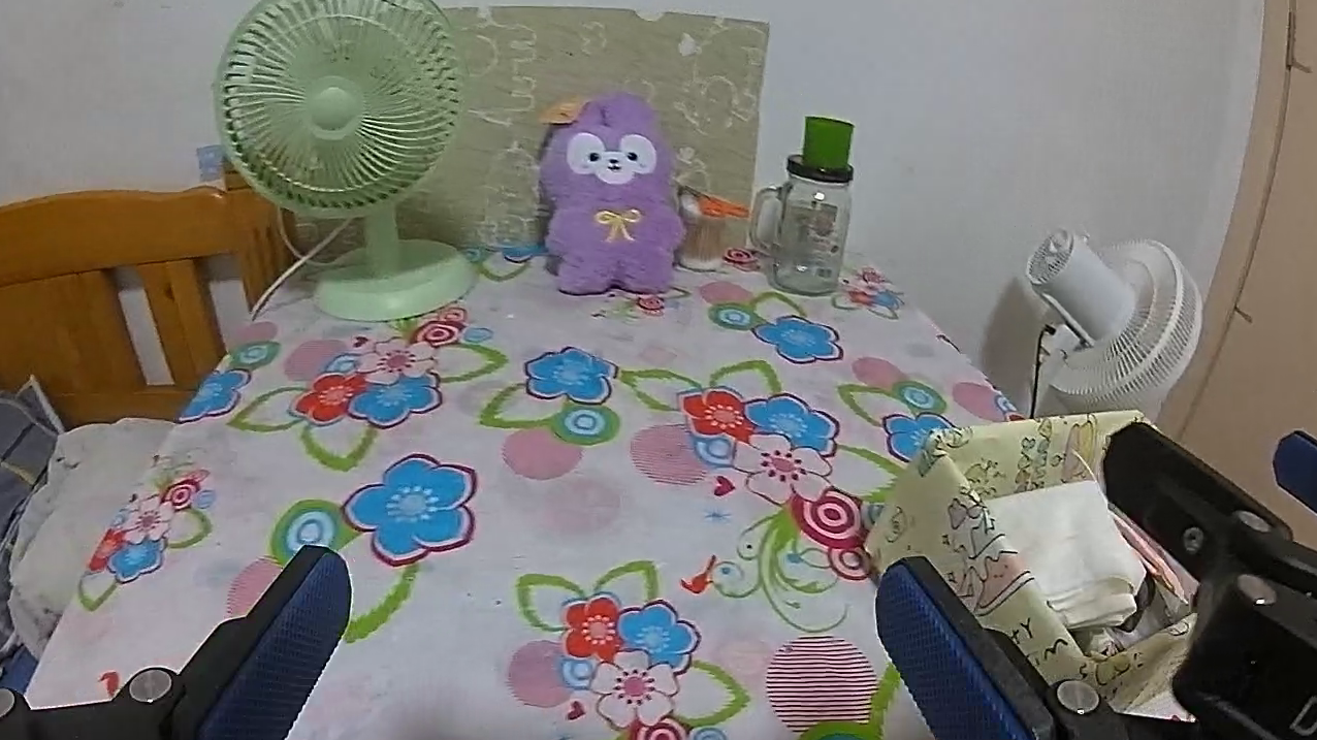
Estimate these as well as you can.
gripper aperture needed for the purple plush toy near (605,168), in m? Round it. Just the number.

0.12

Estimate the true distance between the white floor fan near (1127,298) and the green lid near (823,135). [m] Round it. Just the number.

0.52

